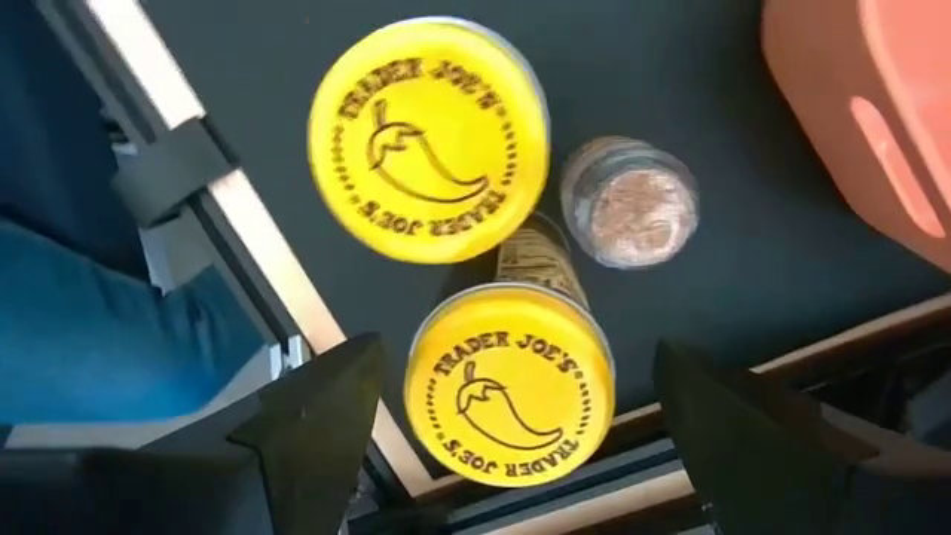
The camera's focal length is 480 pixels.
Input: To spot the tiny pinkish-topped jar seen at (632, 201) near the beginning of an edge-to-edge sweep of the photo, should the sweep begin at the left or right edge?
Output: right
Input: Counting pixel rows from the top of the image, which of the tiny pinkish-topped jar seen at (632, 201) or the yellow-lidded jar seen at (510, 385) has the higher row index?
Output: the yellow-lidded jar
